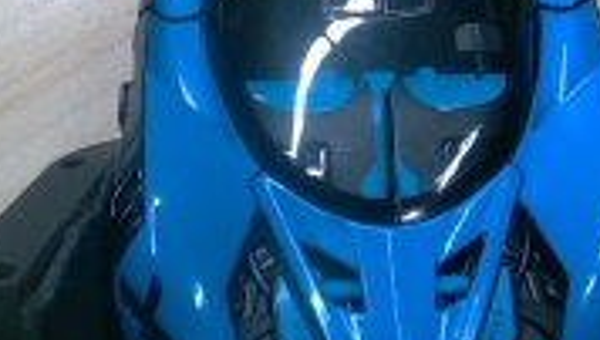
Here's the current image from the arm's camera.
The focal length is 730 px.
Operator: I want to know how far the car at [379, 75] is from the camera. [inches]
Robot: 3.1 inches
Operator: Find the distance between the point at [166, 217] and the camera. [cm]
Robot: 7.7 centimeters
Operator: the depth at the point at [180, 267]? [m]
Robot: 0.075 meters
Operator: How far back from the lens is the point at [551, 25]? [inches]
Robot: 3.4 inches
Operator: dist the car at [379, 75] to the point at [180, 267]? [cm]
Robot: 2.9 centimeters
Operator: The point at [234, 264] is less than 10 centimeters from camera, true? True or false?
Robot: true
